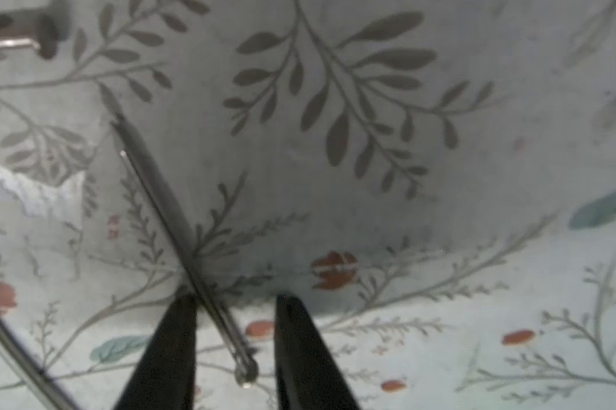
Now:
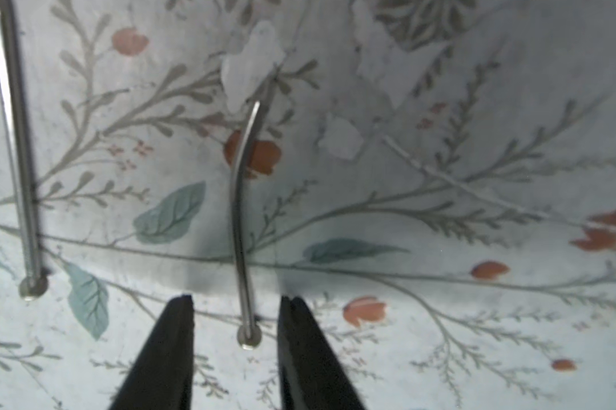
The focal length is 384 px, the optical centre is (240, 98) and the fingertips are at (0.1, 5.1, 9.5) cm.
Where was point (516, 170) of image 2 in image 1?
[218, 246]
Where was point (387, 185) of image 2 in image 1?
[119, 287]
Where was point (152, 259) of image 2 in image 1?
out of view
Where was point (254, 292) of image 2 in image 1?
[72, 400]
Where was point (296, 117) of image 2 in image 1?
[4, 258]
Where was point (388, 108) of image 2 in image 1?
[74, 231]
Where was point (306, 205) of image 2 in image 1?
[64, 321]
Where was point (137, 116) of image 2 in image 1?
out of view
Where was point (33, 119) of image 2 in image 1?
out of view
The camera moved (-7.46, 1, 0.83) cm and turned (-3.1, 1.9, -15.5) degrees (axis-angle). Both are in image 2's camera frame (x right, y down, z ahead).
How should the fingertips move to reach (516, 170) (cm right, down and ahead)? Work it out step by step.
Match in image 1: (218, 246)
Lens distortion: small
Corrected for the turn = (218, 246) rotated by (3.1, -1.9, 15.5) degrees = (170, 211)
Parallax in x = 170 - 516 = -346 px
Pixels from centre = 170 - 240 = -70 px
Depth = (focal length * move right - pixels from centre * move ahead) / parallax = (384 * (-7.46) - (-70) * 0.83) / (-346) = (-2864.64 - (-58.1)) / (-346) = -2806.54 / (-346) = 8.1 cm
Right of the camera = (x - centre x) * depth / focal length = (516 - 240) * 8.1 / 384 = 5.8 cm
Down from the camera = (y - centre y) * depth / focal length = (170 - 98) * 8.1 / 384 = 1.5 cm
Offset = (right, down, depth) - fingertips = (5.8, 1.5, 8.1) - (0.1, 5.1, 9.5) = (5.7, -3.6, -1.4) cm
Between the fingers? no
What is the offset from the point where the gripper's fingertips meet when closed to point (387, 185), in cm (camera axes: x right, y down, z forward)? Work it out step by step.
Match in image 1: (119, 287)
Lens distortion: small
Corrected for the turn = (119, 287) rotated by (3.1, -1.9, 15.5) degrees = (65, 224)
Parallax in x = 65 - 387 = -322 px
Pixels from centre = 65 - 240 = -175 px
Depth = (focal length * move right - pixels from centre * move ahead) / parallax = (384 * (-7.46) - (-175) * 0.83) / (-322) = (-2864.64 - (-145.25)) / (-322) = -2719.39 / (-322) = 8.4 cm
Right of the camera = (x - centre x) * depth / focal length = (387 - 240) * 8.4 / 384 = 3.2 cm
Down from the camera = (y - centre y) * depth / focal length = (185 - 98) * 8.4 / 384 = 1.9 cm
Offset = (right, down, depth) - fingertips = (3.2, 1.9, 8.4) - (0.1, 5.1, 9.5) = (3.1, -3.2, -1.1) cm
Between the fingers? no
